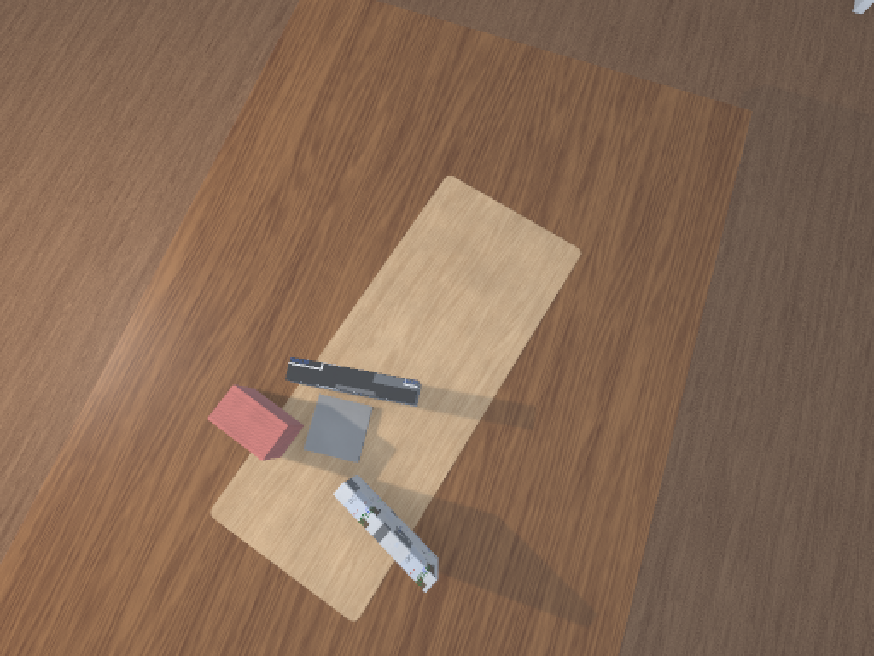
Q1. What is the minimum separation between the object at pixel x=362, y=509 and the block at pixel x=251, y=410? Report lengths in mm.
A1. 96

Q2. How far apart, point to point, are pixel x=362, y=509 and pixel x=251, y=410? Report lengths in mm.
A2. 185

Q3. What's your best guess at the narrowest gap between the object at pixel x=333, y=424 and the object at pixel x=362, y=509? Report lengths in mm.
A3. 15

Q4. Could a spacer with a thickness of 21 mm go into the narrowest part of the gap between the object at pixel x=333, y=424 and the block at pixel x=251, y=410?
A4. No

